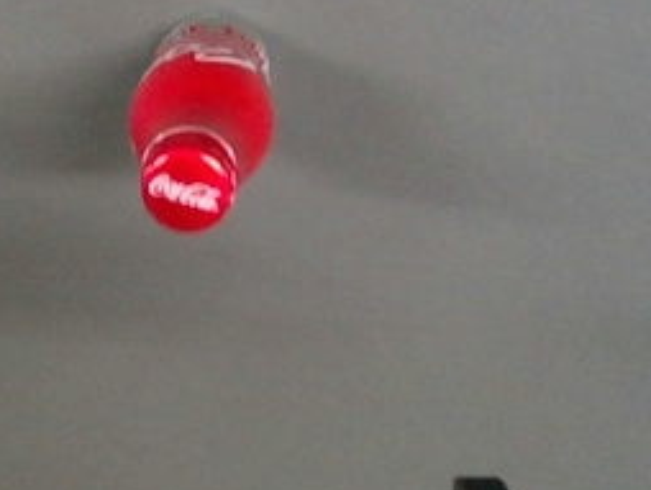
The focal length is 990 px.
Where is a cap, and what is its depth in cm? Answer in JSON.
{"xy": [190, 180], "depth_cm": 27.9}
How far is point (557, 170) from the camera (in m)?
0.46
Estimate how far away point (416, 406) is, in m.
0.50
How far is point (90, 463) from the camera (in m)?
0.51
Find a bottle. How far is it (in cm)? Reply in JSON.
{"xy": [203, 103], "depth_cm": 30.9}
